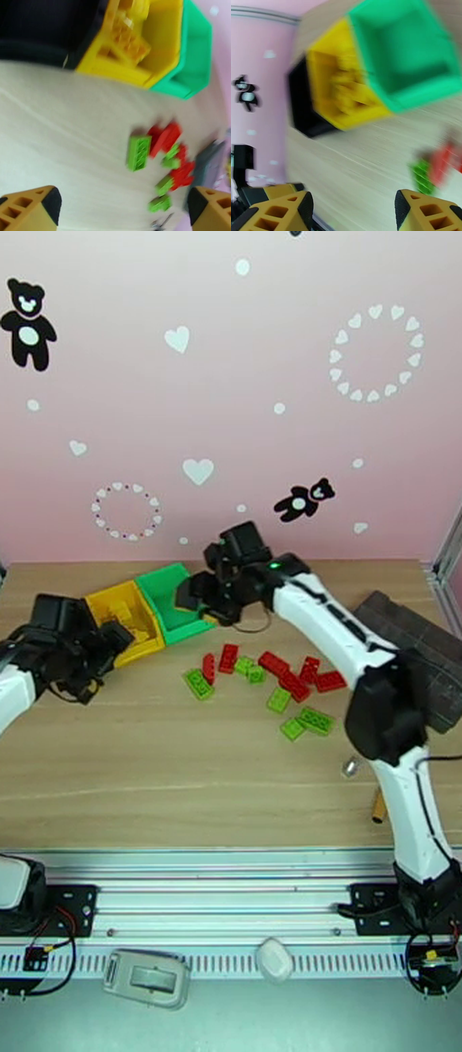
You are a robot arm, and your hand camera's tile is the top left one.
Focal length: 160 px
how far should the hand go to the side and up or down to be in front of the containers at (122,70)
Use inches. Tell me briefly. Just 0.1in left and 1.9in up.
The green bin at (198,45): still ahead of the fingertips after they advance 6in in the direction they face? Yes
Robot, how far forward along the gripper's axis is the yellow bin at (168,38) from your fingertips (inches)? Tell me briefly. About 7.0in along the axis.
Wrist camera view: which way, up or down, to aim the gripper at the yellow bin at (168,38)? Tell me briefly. Head up to aim at the yellow bin at (168,38).
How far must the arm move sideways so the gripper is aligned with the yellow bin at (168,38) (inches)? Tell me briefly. Best guess: 2.5in right.
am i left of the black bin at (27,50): No
